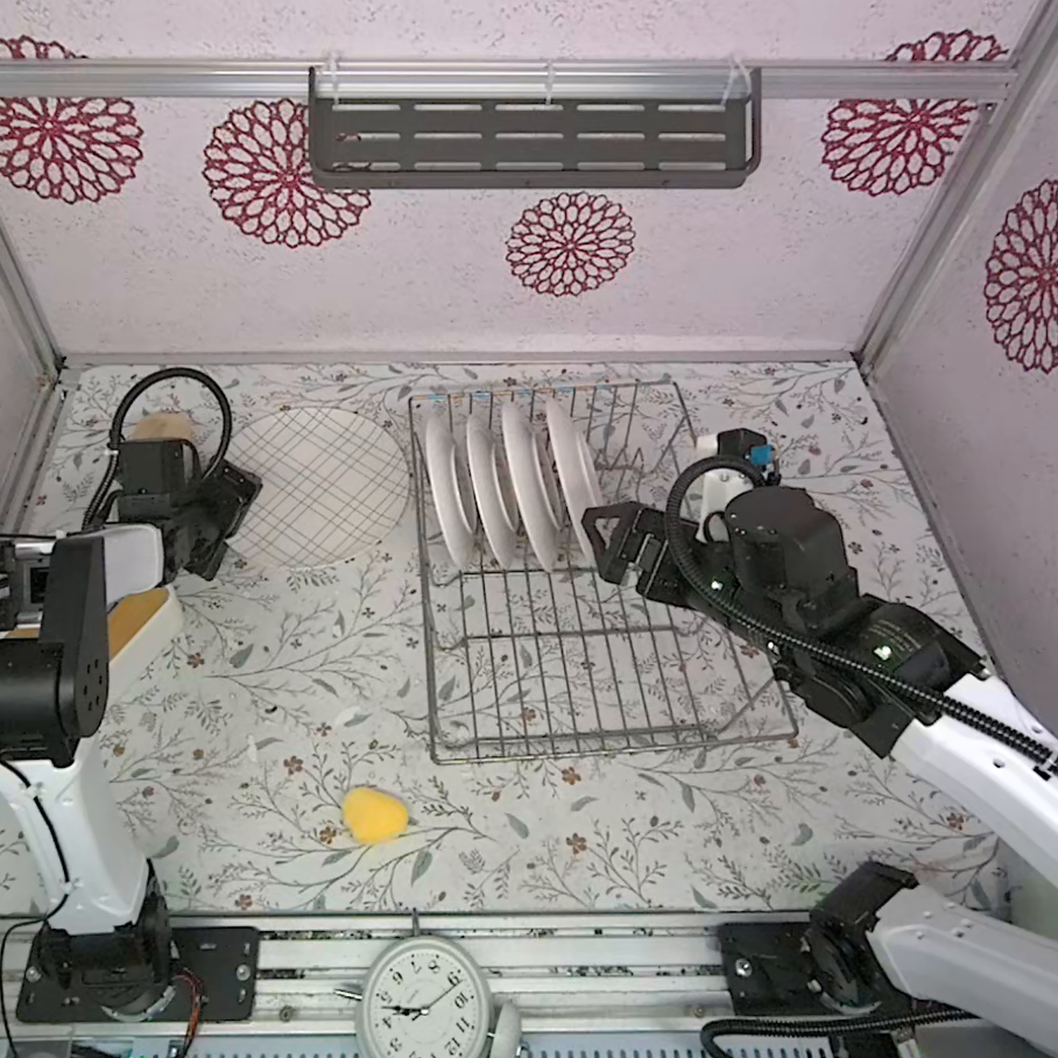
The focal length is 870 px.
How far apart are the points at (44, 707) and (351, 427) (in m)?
0.67
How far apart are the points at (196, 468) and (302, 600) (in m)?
0.20
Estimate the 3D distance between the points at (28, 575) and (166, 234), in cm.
64.8
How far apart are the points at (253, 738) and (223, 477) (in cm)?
27.7
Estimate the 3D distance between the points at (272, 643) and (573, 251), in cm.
63.4
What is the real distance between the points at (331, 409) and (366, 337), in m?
0.14
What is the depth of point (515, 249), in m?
1.15
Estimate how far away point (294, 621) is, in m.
0.98
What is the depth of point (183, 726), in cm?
90.2
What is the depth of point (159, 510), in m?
0.82
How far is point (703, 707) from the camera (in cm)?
91.9
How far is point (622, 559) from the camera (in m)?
0.67
